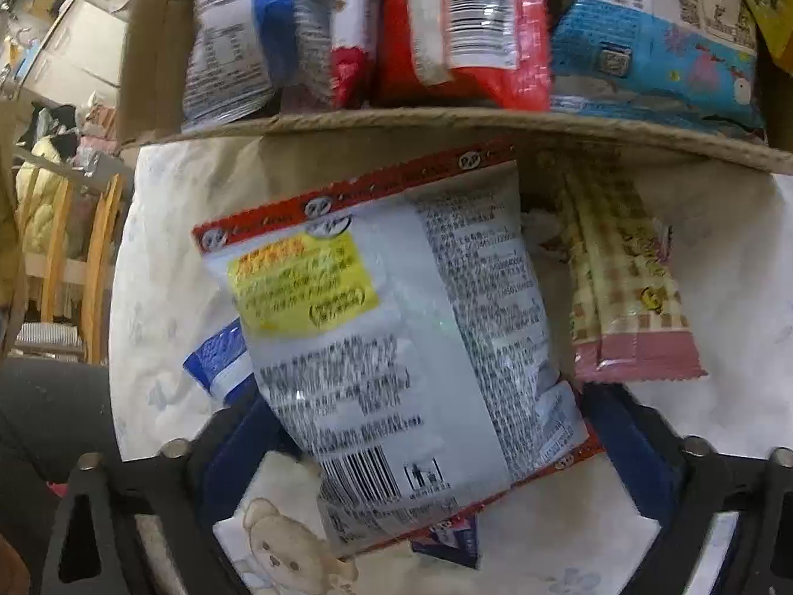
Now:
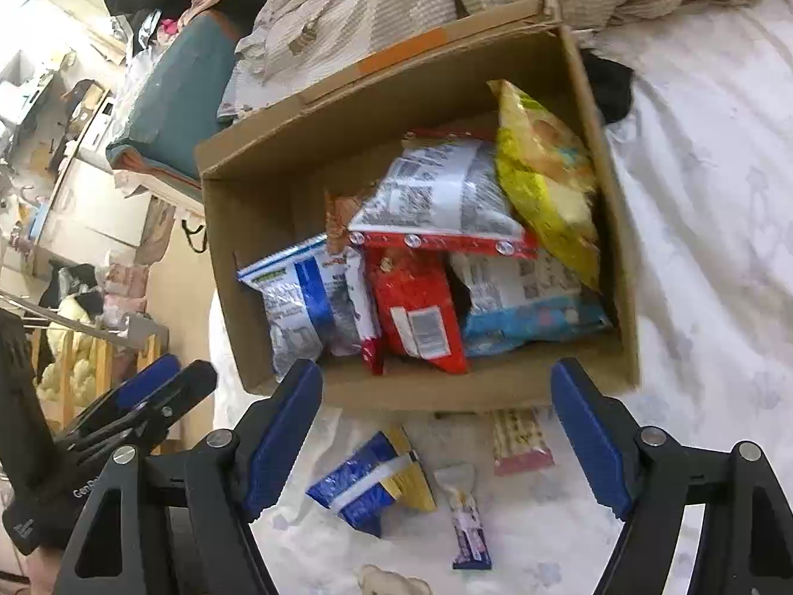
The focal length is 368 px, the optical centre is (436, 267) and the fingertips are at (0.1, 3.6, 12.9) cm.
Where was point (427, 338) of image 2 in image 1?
[474, 28]
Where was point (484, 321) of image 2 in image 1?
[604, 21]
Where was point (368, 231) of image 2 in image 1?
out of view
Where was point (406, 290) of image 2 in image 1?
out of view
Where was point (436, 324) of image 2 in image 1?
[501, 3]
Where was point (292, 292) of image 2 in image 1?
out of view
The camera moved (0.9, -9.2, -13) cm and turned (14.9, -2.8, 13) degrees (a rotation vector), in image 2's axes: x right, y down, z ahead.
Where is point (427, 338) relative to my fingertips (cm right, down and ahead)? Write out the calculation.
Match in image 1: (474, 28)
Lens distortion: too large to triangulate
Depth ≈ 23.3 cm
Right of the camera = (x - centre x) × depth / focal length = (427 - 436) × 23.3 / 368 = -0.6 cm
Down from the camera = (y - centre y) × depth / focal length = (338 - 267) × 23.3 / 368 = 4.5 cm
From the fingertips = (right, down, depth) - fingertips = (-0.6, 4.5, 23.3) - (0.1, 3.6, 12.9) = (-0.7, 0.9, 10.4) cm
If I closed now, would that point be between the fingertips? no
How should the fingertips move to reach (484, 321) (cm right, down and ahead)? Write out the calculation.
Match in image 1: (604, 21)
Lens distortion: too large to triangulate
Depth ≈ 22.7 cm
Right of the camera ≈ 3.1 cm
Down from the camera ≈ 3.4 cm
From the fingertips = (right, down, depth) - fingertips = (3.1, 3.4, 22.7) - (0.1, 3.6, 12.9) = (3.0, -0.2, 9.8) cm
If I closed now, would that point be between the fingertips? no
